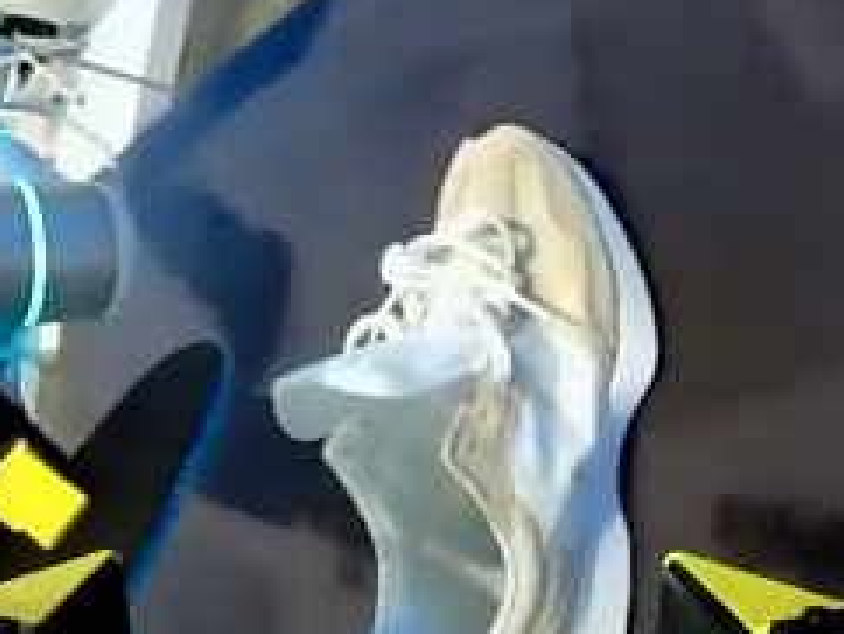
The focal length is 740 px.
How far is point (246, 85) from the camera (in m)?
0.722
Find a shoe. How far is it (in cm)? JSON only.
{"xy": [492, 425], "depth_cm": 28.3}
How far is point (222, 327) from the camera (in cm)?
66.1
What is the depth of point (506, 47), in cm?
45.1
